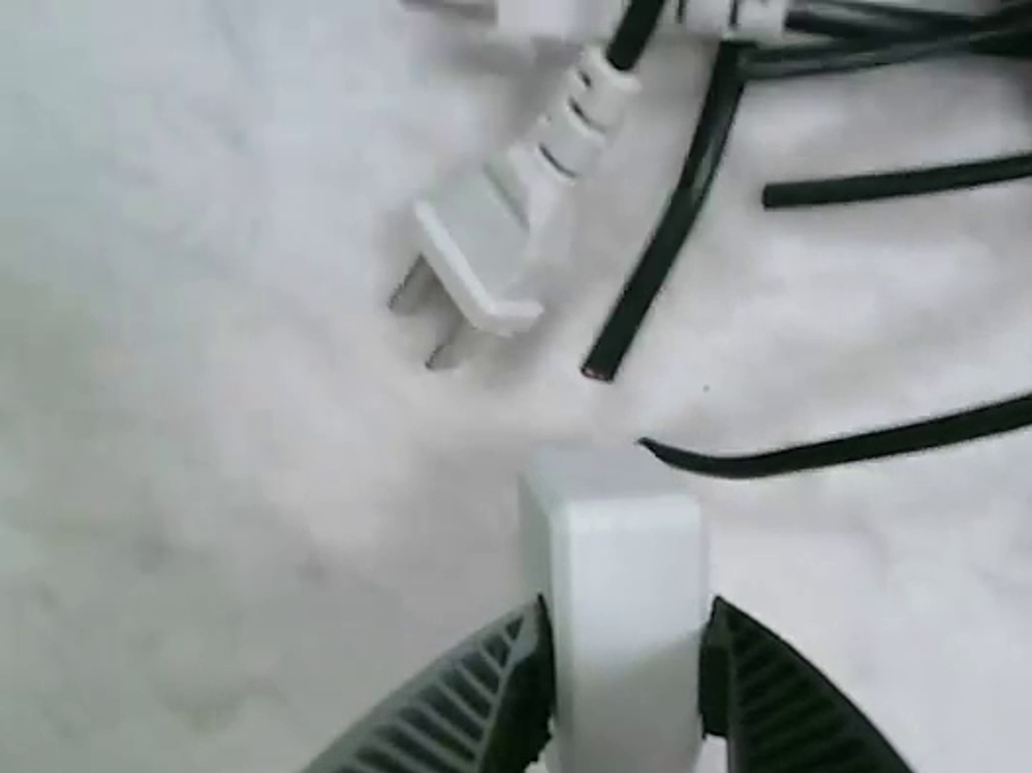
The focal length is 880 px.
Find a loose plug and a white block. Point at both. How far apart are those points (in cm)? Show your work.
Loose plug: pixel (489, 248), depth ~ 13.5 cm
White block: pixel (620, 552), depth ~ 10.9 cm
Gap across the image ~ 4.8 cm
Depth gap = 13.5 - 10.9 = 2.6 cm
Distance = sqrt(gap across the image**2 + depth gap**2) = sqrt(4.8**2 + 2.6**2) = 5.5 cm
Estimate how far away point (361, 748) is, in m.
0.096
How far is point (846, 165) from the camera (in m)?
0.136
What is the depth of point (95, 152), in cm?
14.5
